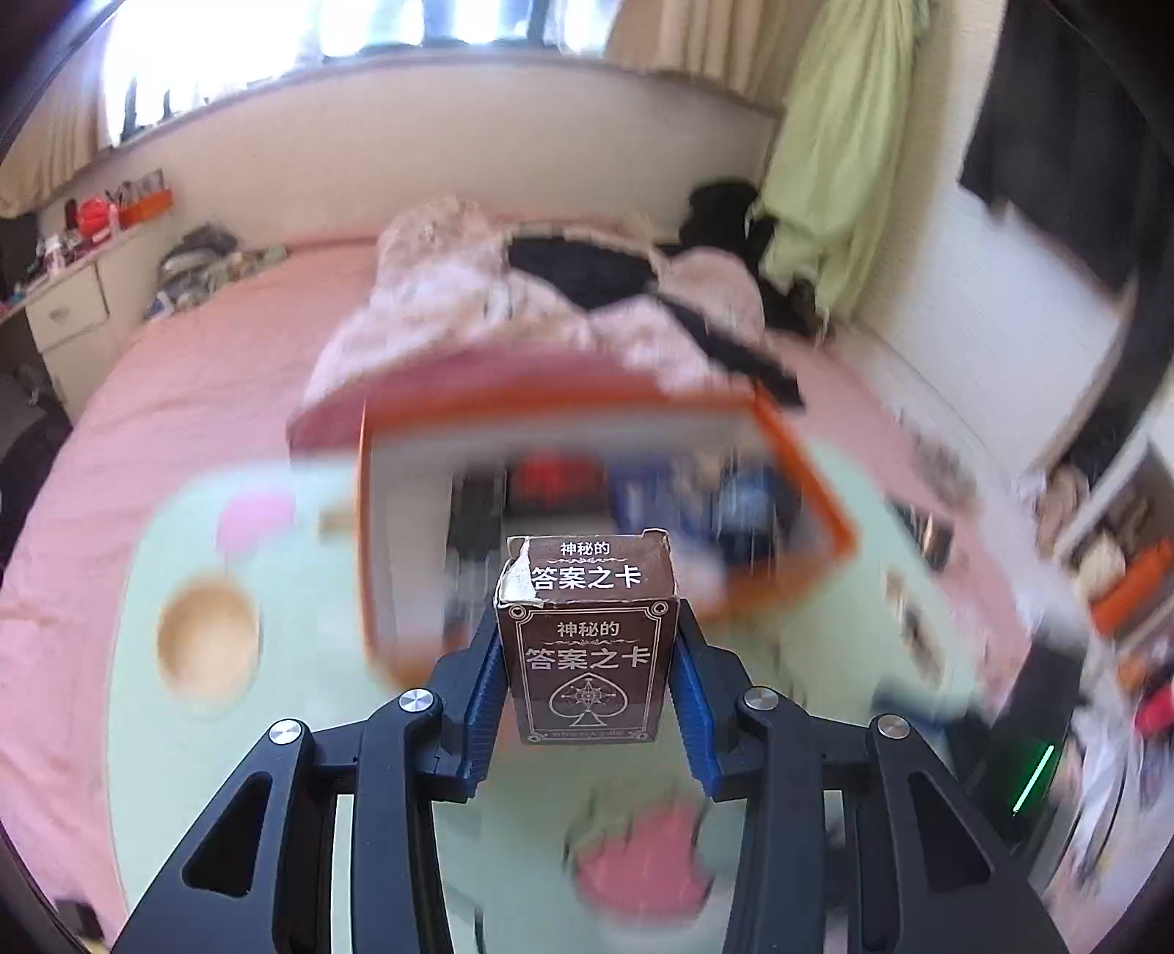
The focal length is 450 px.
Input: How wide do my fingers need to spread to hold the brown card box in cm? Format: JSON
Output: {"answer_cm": 3.8}
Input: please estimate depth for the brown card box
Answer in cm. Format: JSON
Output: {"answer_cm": 9.6}
